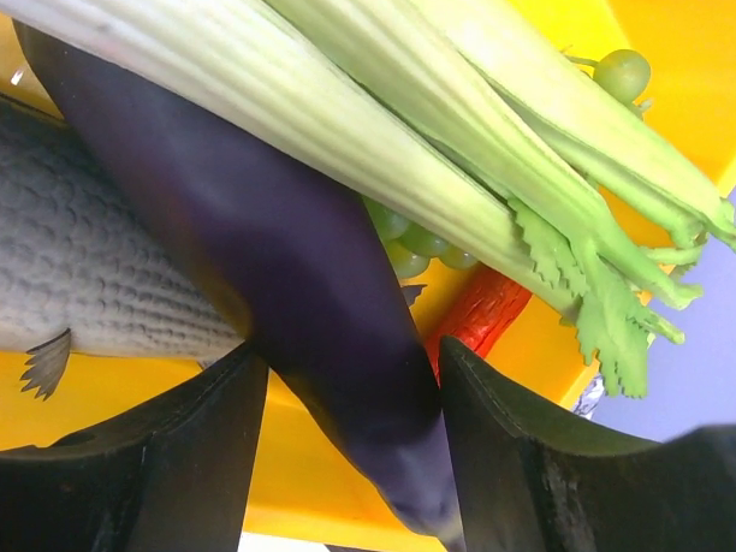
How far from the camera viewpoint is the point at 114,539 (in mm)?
62

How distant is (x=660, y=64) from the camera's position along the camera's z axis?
0.666 feet

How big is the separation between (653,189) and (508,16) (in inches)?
3.17

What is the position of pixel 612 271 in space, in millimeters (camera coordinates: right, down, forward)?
(80, -2, 153)

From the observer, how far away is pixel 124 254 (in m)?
0.121

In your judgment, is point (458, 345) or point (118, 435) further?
point (458, 345)

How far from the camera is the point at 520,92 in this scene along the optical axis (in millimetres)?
104

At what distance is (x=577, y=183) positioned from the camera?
0.395 feet

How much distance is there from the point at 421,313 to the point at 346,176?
125 mm

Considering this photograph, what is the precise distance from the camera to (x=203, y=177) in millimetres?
91

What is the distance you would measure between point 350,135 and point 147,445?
0.064 m

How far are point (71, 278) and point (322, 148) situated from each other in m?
0.073

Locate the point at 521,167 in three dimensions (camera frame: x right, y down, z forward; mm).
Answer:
(35, -25, 109)

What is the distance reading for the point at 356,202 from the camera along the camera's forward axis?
111mm

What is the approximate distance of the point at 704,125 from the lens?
0.196 metres

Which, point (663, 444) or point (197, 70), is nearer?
point (663, 444)

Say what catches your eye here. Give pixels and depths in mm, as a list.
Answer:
- yellow plastic tray [693,41]: 186 mm

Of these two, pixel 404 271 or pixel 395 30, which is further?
pixel 404 271
